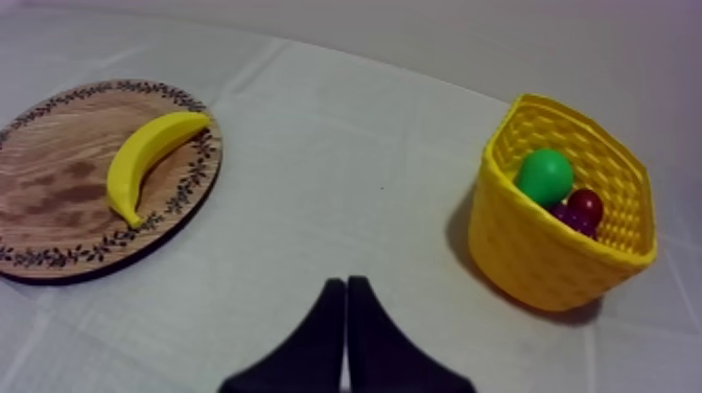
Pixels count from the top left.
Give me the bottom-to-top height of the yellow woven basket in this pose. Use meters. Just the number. 0.104
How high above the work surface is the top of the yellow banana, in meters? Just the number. 0.037
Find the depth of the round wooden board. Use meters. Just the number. 0.288
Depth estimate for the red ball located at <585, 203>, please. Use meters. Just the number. 0.398
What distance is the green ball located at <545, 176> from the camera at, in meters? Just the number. 0.400
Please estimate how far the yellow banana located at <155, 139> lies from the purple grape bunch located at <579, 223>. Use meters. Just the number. 0.423
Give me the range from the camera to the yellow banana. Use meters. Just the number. 0.346
